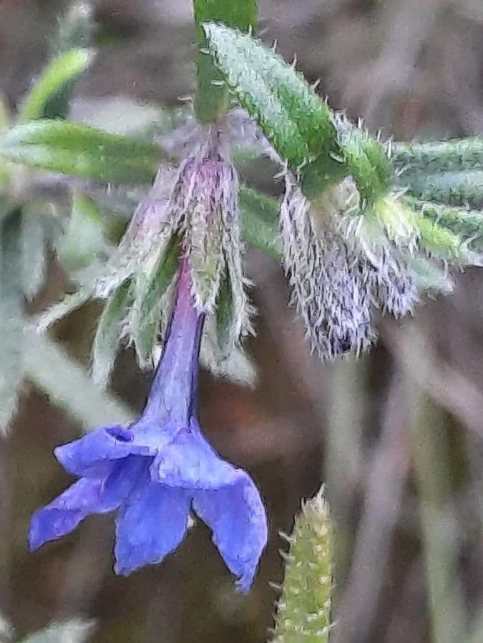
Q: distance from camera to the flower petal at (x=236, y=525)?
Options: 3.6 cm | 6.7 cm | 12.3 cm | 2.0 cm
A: 6.7 cm
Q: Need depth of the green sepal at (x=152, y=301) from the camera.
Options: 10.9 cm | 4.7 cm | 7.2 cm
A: 7.2 cm
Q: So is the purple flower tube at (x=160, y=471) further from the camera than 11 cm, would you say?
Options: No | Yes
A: No
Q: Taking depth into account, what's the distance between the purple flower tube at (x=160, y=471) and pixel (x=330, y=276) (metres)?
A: 0.012 m
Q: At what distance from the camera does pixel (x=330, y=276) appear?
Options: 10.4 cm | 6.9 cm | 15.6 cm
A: 6.9 cm
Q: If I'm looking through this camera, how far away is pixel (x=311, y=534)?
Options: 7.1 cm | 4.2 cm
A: 7.1 cm
